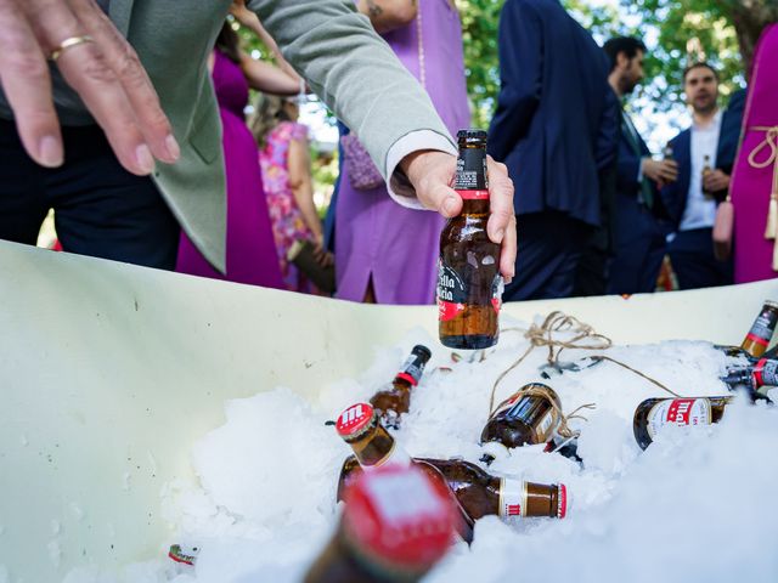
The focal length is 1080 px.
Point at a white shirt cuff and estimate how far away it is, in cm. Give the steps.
Position in the image: (405, 150)
Edge pixels: (392, 197), (430, 130)
Span in pixels = sqrt((430 - 392)^2 + (197 - 130)^2) = 77 px
Real span: about 7.5 cm
Depth = focal length * real span / span in pixels = 1080 * 7.5 / 77 = 105.2 cm
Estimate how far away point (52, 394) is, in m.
0.86
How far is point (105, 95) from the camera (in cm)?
74.6
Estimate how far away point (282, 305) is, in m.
1.19
